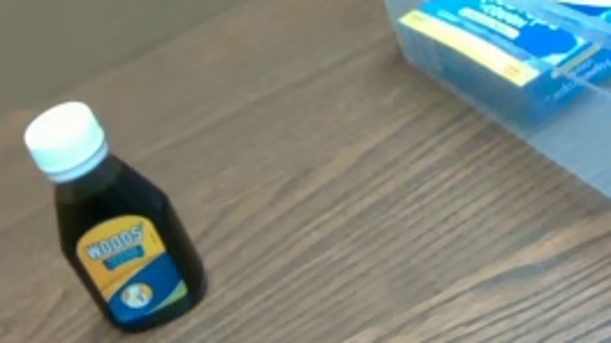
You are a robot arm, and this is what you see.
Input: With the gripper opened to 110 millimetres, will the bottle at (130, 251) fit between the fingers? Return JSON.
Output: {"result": true}
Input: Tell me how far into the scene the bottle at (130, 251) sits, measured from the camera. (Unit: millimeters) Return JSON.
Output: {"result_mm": 326}
